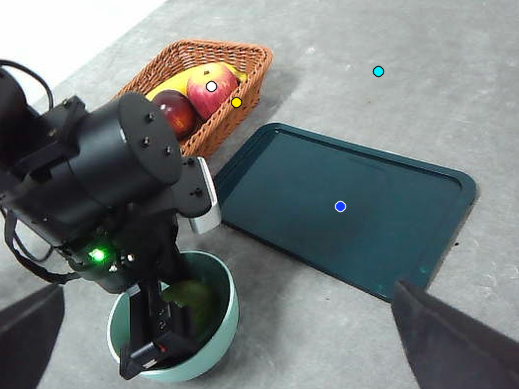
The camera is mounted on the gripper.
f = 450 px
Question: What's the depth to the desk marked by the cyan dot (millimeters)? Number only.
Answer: 625

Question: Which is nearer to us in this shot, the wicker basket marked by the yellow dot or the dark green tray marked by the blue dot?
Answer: dark green tray

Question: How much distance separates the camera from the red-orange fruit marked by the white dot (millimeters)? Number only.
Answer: 579

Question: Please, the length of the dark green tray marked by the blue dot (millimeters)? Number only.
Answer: 270

